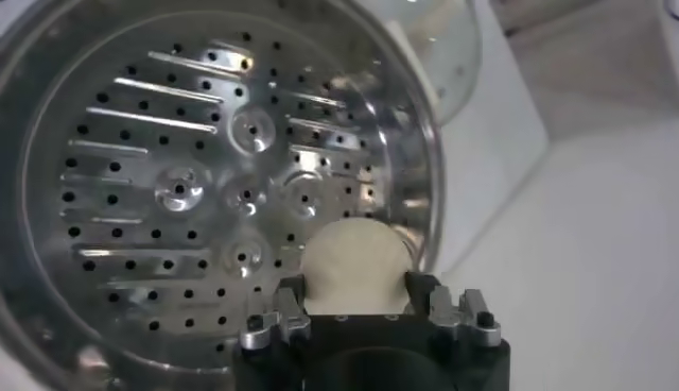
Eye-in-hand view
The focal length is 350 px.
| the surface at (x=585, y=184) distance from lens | 0.596 m |
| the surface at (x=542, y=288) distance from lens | 0.492 m |
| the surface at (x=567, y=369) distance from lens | 0.401 m |
